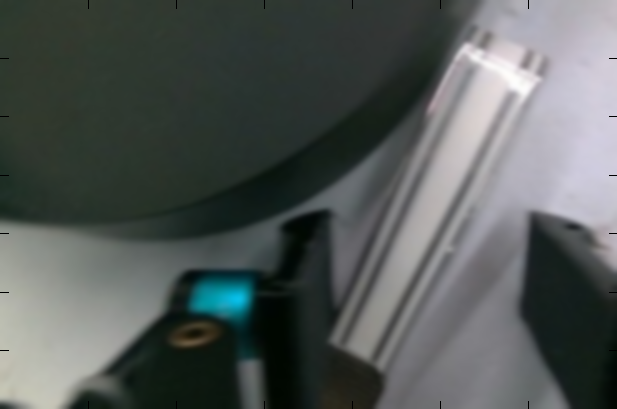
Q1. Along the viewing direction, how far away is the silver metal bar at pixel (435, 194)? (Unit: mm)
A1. around 114mm

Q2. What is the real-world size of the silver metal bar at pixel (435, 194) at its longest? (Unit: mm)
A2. around 82mm

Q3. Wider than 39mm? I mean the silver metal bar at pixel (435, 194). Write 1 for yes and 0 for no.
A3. 0

